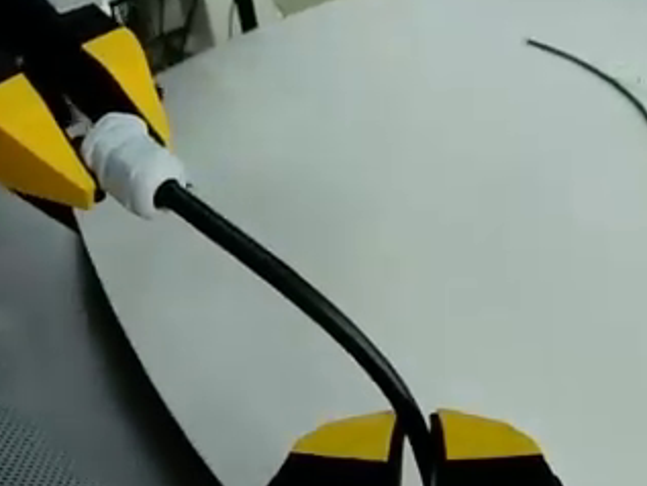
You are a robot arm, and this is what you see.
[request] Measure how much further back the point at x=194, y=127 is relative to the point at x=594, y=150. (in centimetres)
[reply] I'd say 10.8cm.
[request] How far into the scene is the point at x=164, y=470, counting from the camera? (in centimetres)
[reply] Somewhere near 22.7cm.
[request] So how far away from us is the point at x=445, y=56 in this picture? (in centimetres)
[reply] It's 48.8cm away.
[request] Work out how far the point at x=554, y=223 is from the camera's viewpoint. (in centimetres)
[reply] It's about 29.6cm away.
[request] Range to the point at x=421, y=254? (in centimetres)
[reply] 29.9cm or so.
